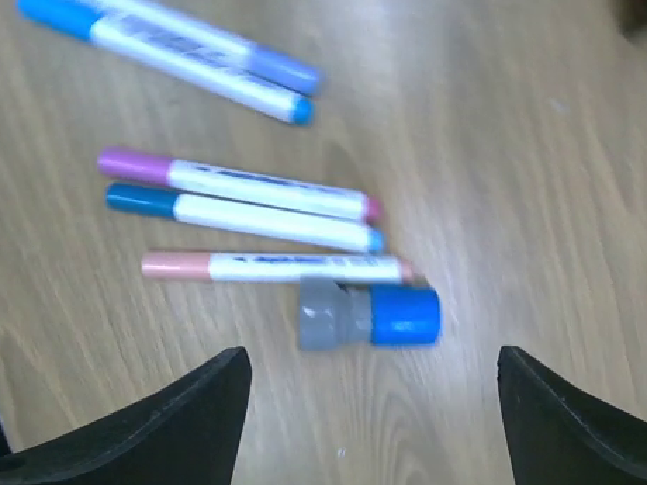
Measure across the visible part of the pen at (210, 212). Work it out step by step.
Real size ≈ 12.2 cm
Edge pixels: (106, 195), (382, 241)
Apparent size = √((382 − 106)² + (241 − 195)²) = 280 px
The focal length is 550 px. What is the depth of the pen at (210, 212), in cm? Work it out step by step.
Distance from the camera = focal length × real size / apparent size = 550 × 12.2 / 280 = 24.0 cm
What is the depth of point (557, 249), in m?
0.273
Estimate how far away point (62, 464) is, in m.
0.075
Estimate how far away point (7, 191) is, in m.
0.243
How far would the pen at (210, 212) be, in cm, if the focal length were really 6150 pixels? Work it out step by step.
Distance from the camera = focal length × real size / apparent size = 6150 × 12.2 / 280 = 268.0 cm
